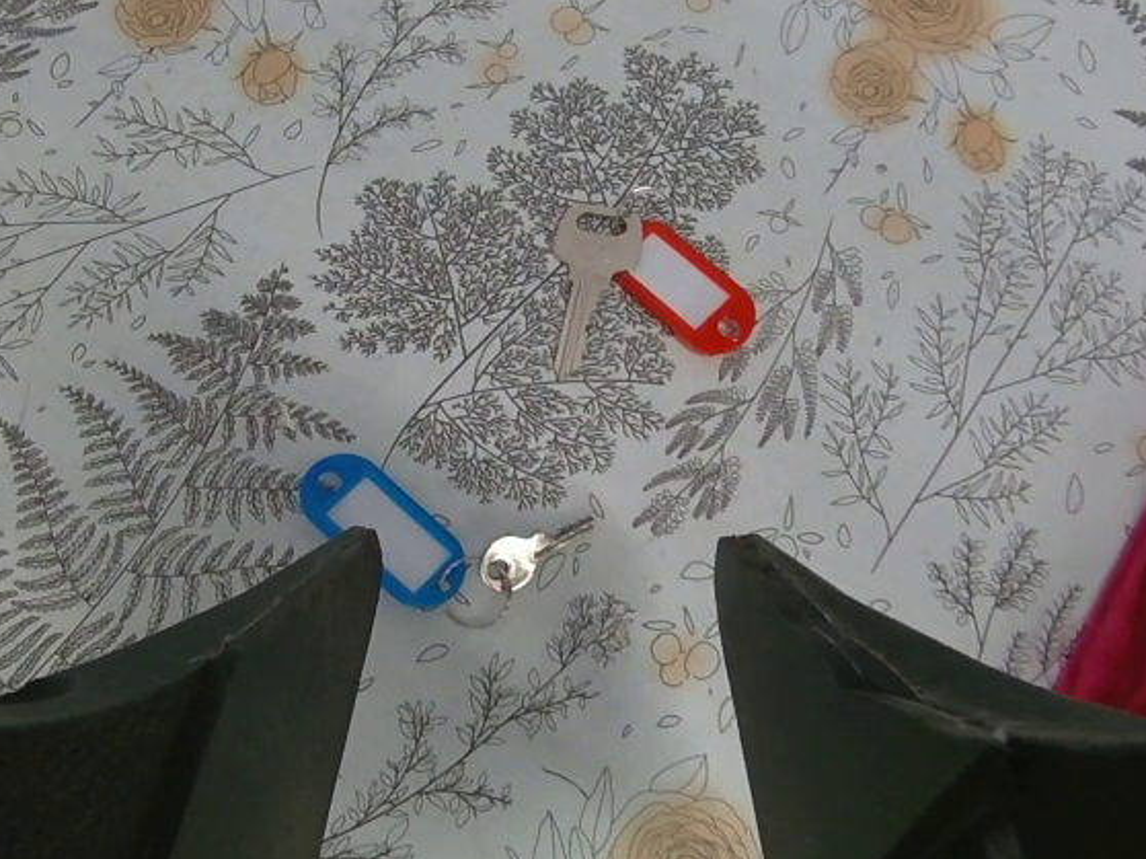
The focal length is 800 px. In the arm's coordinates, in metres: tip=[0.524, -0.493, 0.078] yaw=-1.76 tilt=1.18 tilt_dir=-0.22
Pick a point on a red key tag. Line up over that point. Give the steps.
Red key tag: at (703, 305)
Where the gripper would land: (526, 590)
Gap right in the image ≈ 0.048 m
Gap up in the image ≈ 0.078 m
Image right, in the arm's axes = (cos(yaw), sin(yaw)) = (cos(-1.76), sin(-1.76)) = (-0.188, -0.982)
Image up, in the arm's axes = (-sin(yaw), cos(yaw)) = (0.982, -0.188)
Move = gap right × image right + gap up × image up = 0.048 × (-0.188, -0.982) + 0.078 × (0.982, -0.188) = (0.068, -0.062) m
Target = tip + move = (0.524, -0.493) + (0.068, -0.062) = (0.592, -0.555) m
Distance to move = √(0.068² + (-0.062)²) = 0.092 m
Lined up before moving (within 0.02 m)? 0.092 ≥ 0.02, so no
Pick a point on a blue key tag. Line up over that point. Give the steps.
Blue key tag: at (346, 492)
Where the gripper would land: (526, 590)
Gap right in the image ≈ -0.046 m
Gap up in the image ≈ 0.024 m
Image right, in the arm's axes = (cos(yaw), sin(yaw)) = (cos(-1.76), sin(-1.76)) = (-0.188, -0.982)
Image up, in the arm's axes = (-sin(yaw), cos(yaw)) = (0.982, -0.188)
Move = gap right × image right + gap up × image up = -0.046 × (-0.188, -0.982) + 0.024 × (0.982, -0.188) = (0.032, 0.041) m
Target = tip + move = (0.524, -0.493) + (0.032, 0.041) = (0.556, -0.452) m
Distance to move = √(0.032² + 0.041²) = 0.052 m
Lined up before moving (within 0.02 m)? 0.052 ≥ 0.02, so no
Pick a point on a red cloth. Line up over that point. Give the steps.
Red cloth: at (1144, 654)
Where the gripper would land: (526, 590)
Gap right in the image ≈ 0.159 m
Gap up in the image ≈ -0.016 m
Image right, in the arm's axes = (cos(yaw), sin(yaw)) = (cos(-1.76), sin(-1.76)) = (-0.188, -0.982)
Image up, in the arm's axes = (-sin(yaw), cos(yaw)) = (0.982, -0.188)
Move = gap right × image right + gap up × image up = 0.159 × (-0.188, -0.982) + (-0.016) × (0.982, -0.188) = (-0.046, -0.153) m
Target = tip + move = (0.524, -0.493) + (-0.046, -0.153) = (0.478, -0.646) m
Distance to move = √((-0.046)² + (-0.153)²) = 0.160 m
Lined up before moving (within 0.02 m)? 0.160 ≥ 0.02, so no
